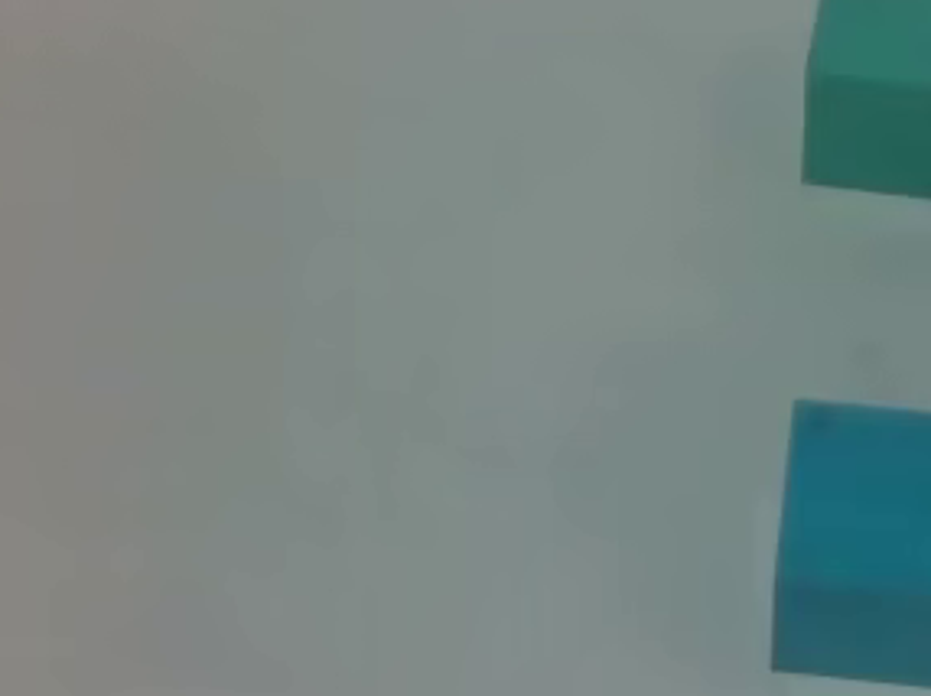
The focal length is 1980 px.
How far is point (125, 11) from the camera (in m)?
0.53
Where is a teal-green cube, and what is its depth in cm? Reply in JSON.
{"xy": [900, 56], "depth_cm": 46.7}
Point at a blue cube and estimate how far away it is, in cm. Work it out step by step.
Pixel: (883, 577)
Edges: (873, 678), (901, 412)
Size in pixels = sqrt((901 - 873)^2 + (678 - 412)^2) = 267 px
True size ≈ 5.4 cm
Distance = focal length * true size / size in pixels = 1980 * 5.4 / 267 = 40.0 cm
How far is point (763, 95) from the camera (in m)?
0.51
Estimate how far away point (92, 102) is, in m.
0.51
